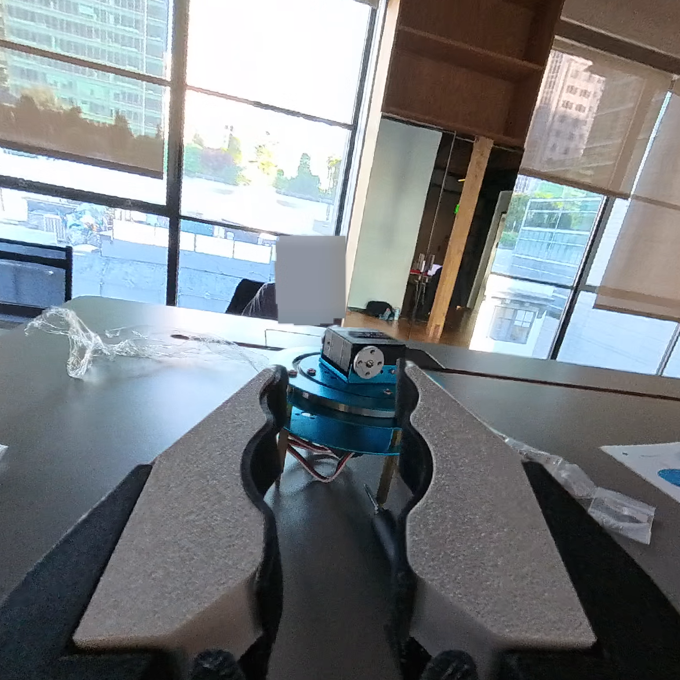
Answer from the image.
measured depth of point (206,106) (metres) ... 3.39
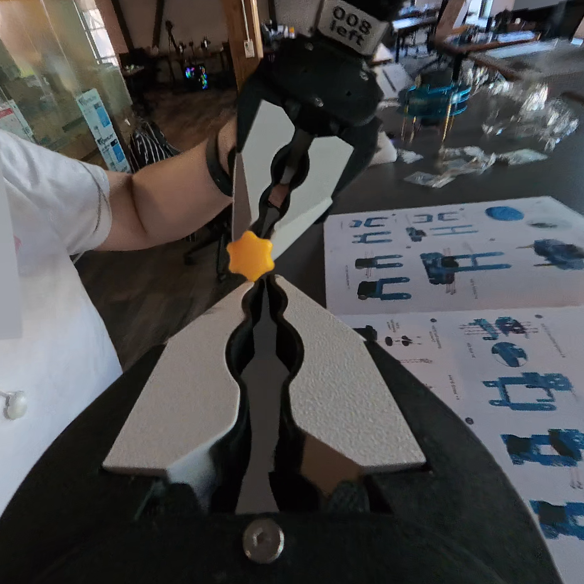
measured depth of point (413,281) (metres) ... 0.34
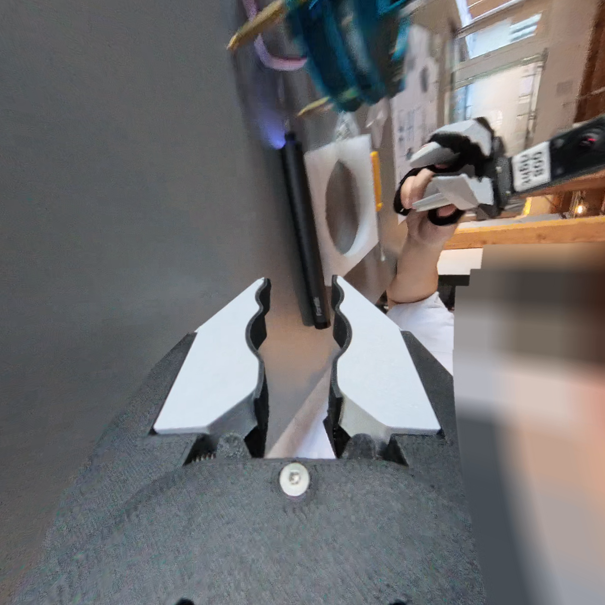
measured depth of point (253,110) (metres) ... 0.17
